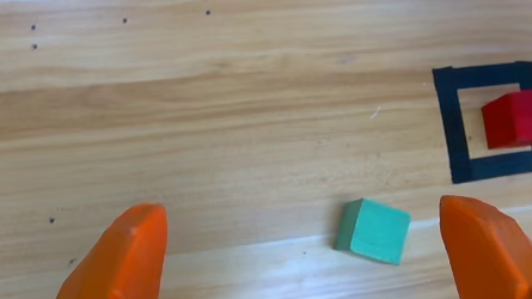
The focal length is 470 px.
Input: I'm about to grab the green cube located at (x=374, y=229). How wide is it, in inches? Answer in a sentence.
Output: Edge to edge, the green cube located at (x=374, y=229) spans 2.0 inches.
